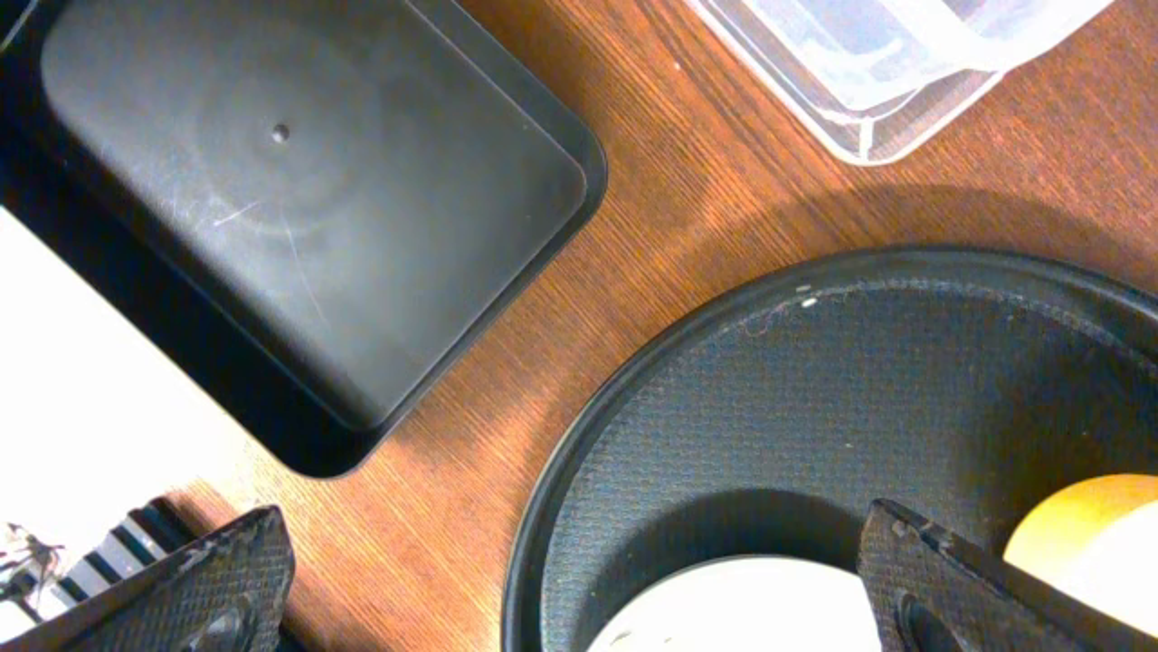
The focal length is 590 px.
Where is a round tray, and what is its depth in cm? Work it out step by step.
Pixel: (918, 377)
Edges: (784, 270), (852, 569)
Apparent size = √((852 − 784)² + (569 − 270)²) = 307 px
True size ≈ 14.6 cm
Depth = focal length × true size ÷ apparent size = 590 × 14.6 ÷ 307 = 28.1 cm
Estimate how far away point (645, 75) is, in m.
0.26
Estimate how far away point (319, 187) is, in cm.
27.2
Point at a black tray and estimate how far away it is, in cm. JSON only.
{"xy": [332, 154], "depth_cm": 27.0}
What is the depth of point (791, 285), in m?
0.26
